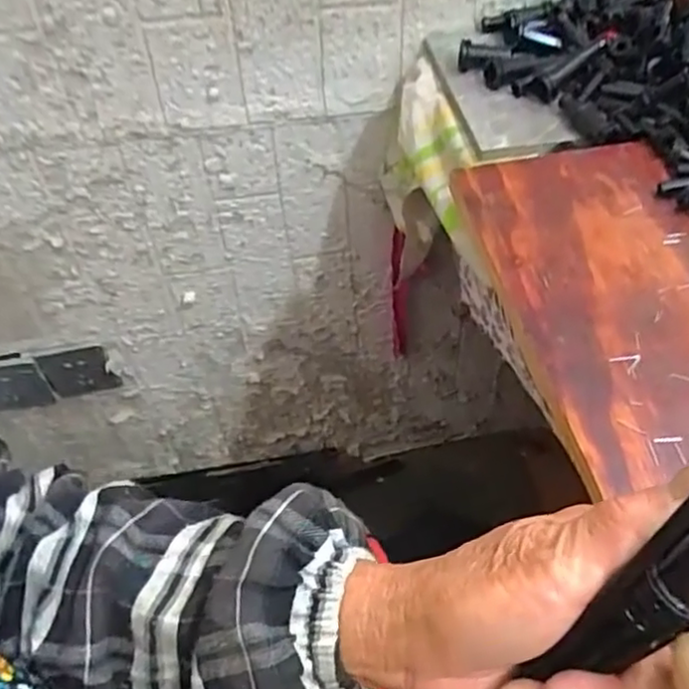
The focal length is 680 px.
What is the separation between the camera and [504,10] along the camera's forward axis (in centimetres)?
70.7

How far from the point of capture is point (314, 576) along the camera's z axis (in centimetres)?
24.7

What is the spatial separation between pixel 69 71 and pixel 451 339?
2.062 feet

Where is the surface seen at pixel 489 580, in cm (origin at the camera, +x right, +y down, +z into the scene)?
(4.8, 7.7, 21.1)

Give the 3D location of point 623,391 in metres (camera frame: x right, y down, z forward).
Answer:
(0.163, 0.028, 0.384)

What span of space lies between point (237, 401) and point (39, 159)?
0.468m

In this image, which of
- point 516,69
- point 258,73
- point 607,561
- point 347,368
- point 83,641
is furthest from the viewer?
point 347,368

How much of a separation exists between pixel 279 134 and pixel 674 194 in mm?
425

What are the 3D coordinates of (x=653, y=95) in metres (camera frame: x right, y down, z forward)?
(0.253, -0.200, 0.563)

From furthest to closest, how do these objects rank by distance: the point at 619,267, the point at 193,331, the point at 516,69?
the point at 193,331 > the point at 516,69 > the point at 619,267

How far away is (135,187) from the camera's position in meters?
0.779

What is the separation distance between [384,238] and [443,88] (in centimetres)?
27.1

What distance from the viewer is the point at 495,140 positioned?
58.1 centimetres

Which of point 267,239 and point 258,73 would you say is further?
point 267,239

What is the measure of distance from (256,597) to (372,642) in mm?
46

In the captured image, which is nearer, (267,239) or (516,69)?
(516,69)

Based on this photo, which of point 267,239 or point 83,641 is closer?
point 83,641

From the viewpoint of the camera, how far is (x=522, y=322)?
1.413 feet

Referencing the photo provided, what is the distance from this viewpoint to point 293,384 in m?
1.082

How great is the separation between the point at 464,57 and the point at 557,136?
4.80 inches

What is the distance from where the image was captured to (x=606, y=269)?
1.483 feet

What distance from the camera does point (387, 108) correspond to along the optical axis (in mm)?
748

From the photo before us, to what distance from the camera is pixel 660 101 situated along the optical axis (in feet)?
1.820
